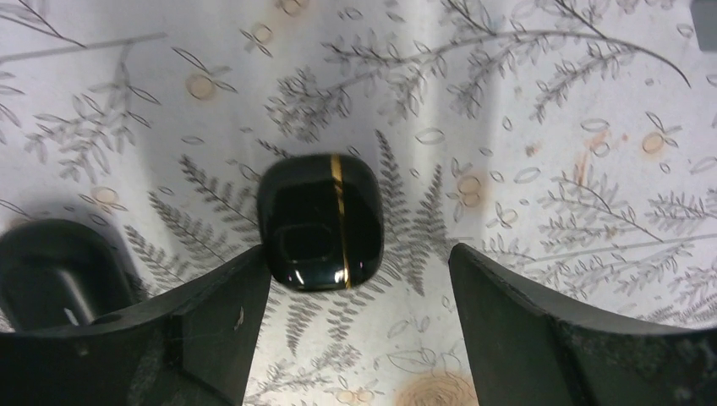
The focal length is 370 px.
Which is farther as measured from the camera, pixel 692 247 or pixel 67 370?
pixel 692 247

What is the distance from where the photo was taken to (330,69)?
0.126 meters

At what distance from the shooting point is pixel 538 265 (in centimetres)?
16.8

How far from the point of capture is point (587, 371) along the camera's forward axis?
0.058 meters

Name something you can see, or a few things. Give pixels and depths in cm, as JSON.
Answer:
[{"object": "charging case", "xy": [320, 222], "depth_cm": 12.8}]

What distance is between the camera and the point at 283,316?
165 mm

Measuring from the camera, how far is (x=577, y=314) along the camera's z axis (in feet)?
0.250

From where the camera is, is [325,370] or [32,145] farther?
[325,370]

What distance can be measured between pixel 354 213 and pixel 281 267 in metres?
0.033

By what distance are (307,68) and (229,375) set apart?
10.0cm

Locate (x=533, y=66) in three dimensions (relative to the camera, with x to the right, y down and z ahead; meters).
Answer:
(0.063, -0.051, 0.132)

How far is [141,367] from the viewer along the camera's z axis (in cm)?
6.3

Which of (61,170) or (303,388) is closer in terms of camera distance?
(61,170)

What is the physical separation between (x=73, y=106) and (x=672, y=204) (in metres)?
0.243

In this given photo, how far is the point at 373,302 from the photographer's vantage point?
166 mm

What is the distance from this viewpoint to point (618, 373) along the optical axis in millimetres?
52

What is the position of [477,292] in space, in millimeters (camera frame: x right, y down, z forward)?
(36, 26, 114)

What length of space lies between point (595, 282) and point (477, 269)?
101mm
